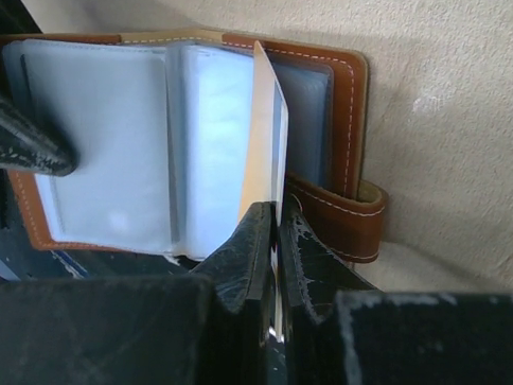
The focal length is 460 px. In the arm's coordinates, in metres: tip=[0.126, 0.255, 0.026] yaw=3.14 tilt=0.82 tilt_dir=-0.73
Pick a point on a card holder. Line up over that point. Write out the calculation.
Card holder: at (342, 202)
Spot straight below the gripper: (317, 195)
Offset right in the picture ≈ 0.017 m
Offset up in the picture ≈ 0.006 m
Picture right, in the arm's axes = (cos(yaw), sin(yaw)) = (cos(3.14), sin(3.14)) = (-1.000, 0.002)
Picture up, in the arm's axes = (-sin(yaw), cos(yaw)) = (-0.002, -1.000)
Move = offset right * picture right + offset up * picture up = 0.017 * (-1.000, 0.002) + 0.006 * (-0.002, -1.000) = (-0.017, -0.006) m
New position = tip + move = (0.126, 0.255) + (-0.017, -0.006) = (0.109, 0.249) m
Distance to move = sqrt((-0.017)^2 + (-0.006)^2) = 0.018 m
Lined up already (within 0.02 m)? 0.018 < 0.02, so yes
